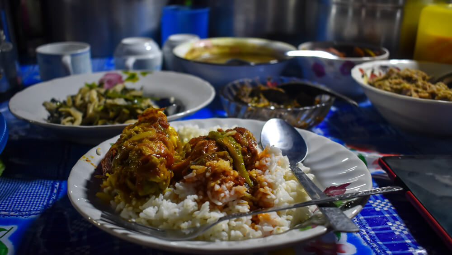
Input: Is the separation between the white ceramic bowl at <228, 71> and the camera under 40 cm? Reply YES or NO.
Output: NO
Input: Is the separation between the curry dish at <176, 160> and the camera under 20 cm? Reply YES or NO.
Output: NO
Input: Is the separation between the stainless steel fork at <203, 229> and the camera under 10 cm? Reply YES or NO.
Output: NO
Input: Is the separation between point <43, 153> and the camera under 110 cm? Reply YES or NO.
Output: YES
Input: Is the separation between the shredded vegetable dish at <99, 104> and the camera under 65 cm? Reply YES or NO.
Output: YES
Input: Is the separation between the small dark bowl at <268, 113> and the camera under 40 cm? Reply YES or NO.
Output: NO
